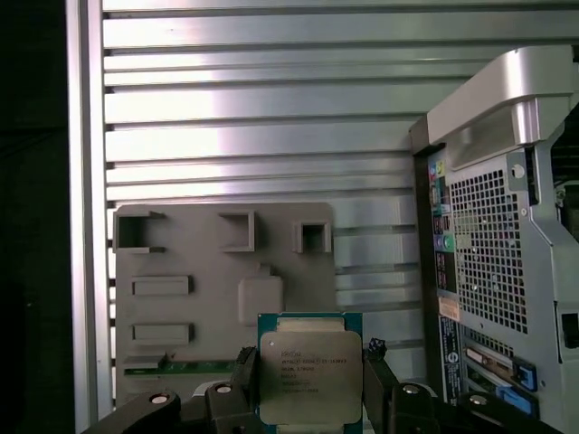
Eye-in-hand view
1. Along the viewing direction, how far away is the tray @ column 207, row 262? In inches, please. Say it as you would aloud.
fourteen inches
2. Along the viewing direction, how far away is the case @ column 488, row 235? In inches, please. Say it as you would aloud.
ten inches
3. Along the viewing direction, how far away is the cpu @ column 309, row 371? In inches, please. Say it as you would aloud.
six inches
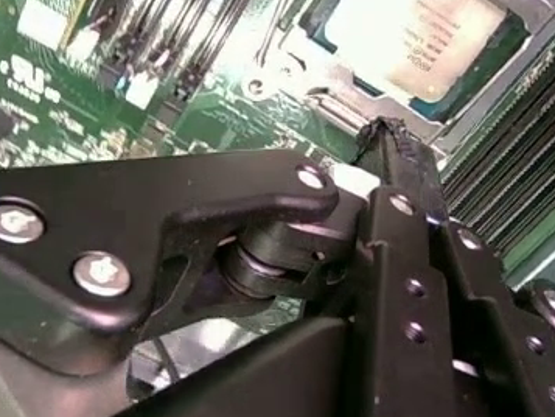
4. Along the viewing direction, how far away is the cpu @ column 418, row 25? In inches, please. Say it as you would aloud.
seven inches
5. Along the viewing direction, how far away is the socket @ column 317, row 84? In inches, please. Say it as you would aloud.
eight inches
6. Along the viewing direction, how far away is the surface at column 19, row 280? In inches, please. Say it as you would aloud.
three inches
